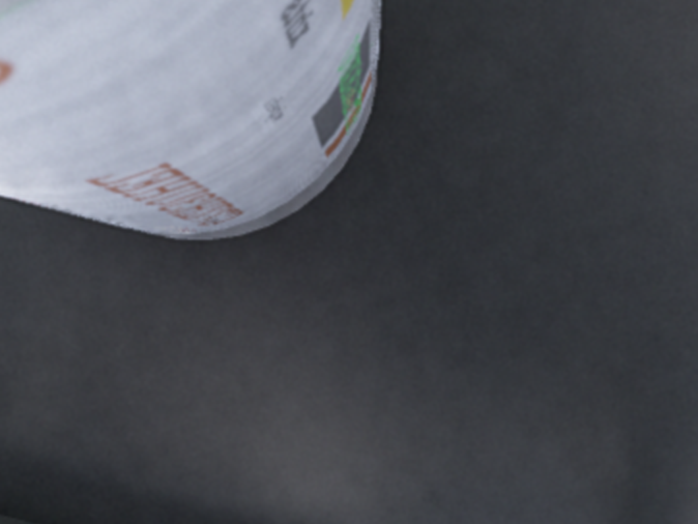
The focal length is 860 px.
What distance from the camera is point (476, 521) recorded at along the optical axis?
13.3cm

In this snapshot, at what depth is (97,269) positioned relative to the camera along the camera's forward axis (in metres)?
0.14

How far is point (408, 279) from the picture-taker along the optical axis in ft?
0.44

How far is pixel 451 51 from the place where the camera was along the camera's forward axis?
13.5 centimetres

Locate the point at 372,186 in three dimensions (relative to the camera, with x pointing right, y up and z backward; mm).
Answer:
(4, 12, -135)

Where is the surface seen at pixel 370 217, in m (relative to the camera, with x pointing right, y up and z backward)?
(0.003, 0.007, -0.135)

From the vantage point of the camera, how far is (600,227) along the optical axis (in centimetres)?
13.4

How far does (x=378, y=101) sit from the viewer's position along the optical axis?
0.14 metres

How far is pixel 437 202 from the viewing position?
0.442 feet

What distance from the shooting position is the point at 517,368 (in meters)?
0.13

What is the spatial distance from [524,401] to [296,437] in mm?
36

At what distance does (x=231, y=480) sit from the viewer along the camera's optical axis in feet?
0.44

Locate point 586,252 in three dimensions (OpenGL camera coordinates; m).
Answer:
(0.037, 0.002, -0.134)

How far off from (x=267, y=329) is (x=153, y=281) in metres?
0.02
